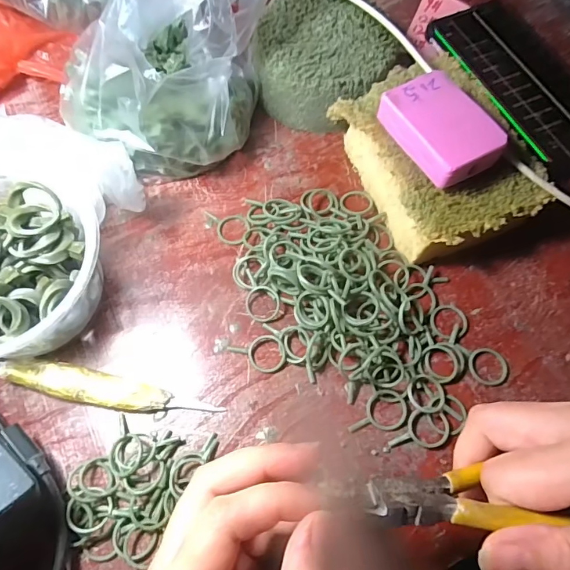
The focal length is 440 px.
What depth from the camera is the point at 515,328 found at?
10.71 inches

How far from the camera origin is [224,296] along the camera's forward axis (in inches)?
11.03

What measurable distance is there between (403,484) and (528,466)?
49mm

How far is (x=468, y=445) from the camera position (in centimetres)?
20.9

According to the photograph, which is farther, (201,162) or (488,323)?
(201,162)

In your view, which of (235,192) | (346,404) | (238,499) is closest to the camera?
(238,499)

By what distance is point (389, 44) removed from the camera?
1.024 feet

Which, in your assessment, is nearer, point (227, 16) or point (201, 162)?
point (227, 16)

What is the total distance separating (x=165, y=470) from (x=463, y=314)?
0.198m

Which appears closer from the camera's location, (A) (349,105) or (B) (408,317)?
(B) (408,317)

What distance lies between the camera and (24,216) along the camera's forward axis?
0.246 m

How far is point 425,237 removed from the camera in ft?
0.855

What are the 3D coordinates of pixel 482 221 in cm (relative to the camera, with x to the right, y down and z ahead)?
(11.5, -3.7, 25.9)

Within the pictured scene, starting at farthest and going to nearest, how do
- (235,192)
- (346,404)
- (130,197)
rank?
(235,192), (130,197), (346,404)

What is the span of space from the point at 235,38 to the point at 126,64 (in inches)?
2.92

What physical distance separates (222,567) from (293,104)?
11.19 inches

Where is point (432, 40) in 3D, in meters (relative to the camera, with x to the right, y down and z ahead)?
(0.119, -0.198, 0.365)

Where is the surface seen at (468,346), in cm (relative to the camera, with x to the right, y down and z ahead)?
(11.1, 3.7, 26.7)

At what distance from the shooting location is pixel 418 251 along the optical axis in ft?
0.897

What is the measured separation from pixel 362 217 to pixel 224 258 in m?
0.096

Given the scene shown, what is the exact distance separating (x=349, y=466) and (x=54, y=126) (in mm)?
271

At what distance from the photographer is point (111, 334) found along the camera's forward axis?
0.269 m

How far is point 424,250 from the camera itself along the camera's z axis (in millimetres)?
269
